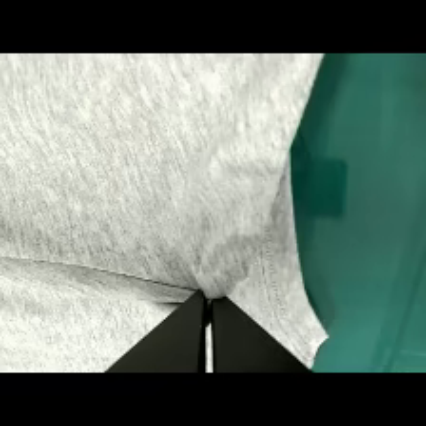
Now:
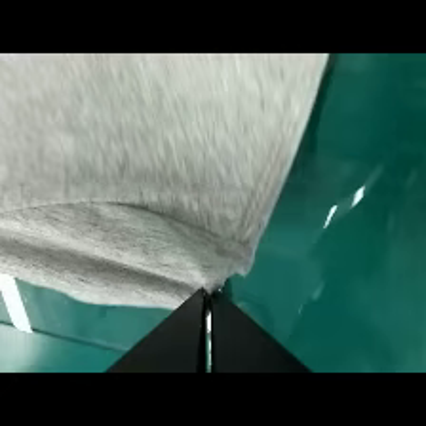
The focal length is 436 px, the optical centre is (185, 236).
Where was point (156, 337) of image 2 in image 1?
on the gripper
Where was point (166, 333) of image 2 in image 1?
on the gripper
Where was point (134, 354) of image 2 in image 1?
on the gripper
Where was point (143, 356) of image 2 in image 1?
on the gripper
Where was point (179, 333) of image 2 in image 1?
on the gripper
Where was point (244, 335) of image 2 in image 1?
on the gripper
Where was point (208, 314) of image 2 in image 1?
on the gripper
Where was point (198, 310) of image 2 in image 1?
on the gripper
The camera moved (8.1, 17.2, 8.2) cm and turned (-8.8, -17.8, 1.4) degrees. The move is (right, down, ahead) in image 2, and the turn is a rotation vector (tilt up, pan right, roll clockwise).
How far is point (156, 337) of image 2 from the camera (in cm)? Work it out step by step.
In image 1: it moves with the camera, so can't triangulate
Depth by eye ≈ 12.3 cm
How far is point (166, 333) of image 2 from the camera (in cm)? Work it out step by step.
In image 1: it moves with the camera, so can't triangulate
Depth by eye ≈ 12.5 cm
